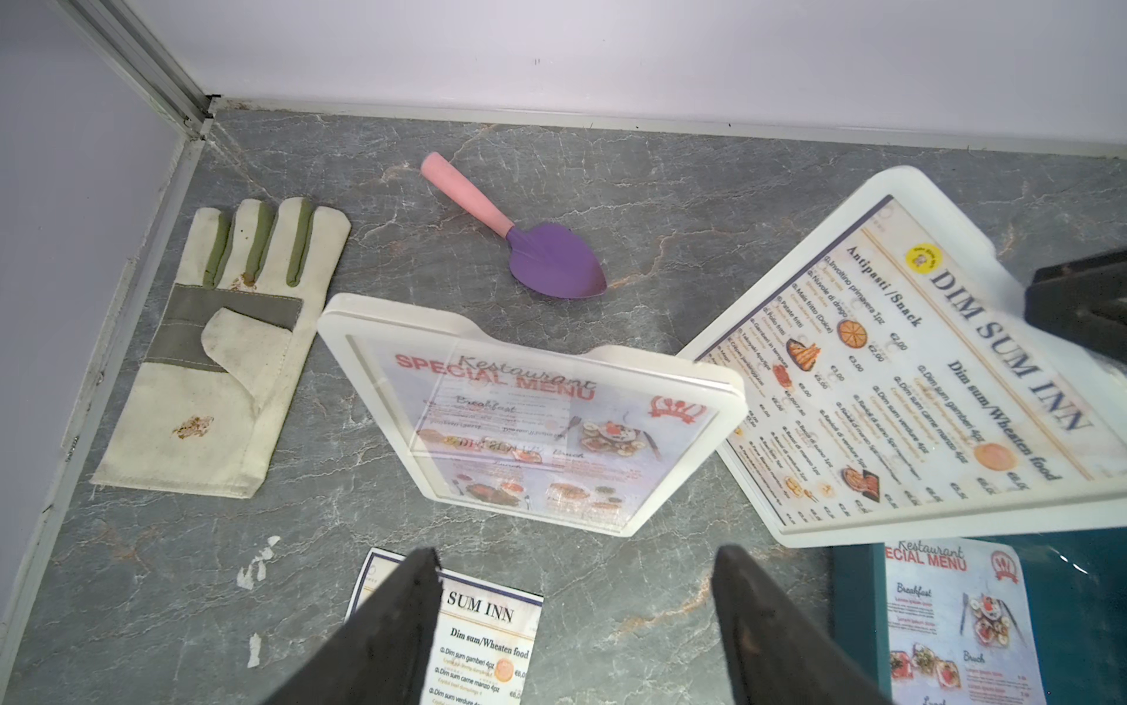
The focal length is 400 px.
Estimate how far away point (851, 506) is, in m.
0.26
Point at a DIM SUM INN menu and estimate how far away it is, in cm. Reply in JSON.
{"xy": [487, 615], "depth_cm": 30.1}
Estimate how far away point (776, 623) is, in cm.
7.0
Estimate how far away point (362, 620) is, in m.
0.07
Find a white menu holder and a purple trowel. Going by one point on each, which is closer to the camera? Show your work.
White menu holder: at (522, 432), depth ≈ 19.7 cm
Purple trowel: at (553, 262), depth ≈ 39.0 cm
Comparison: 19.7 < 39.0
Answer: white menu holder
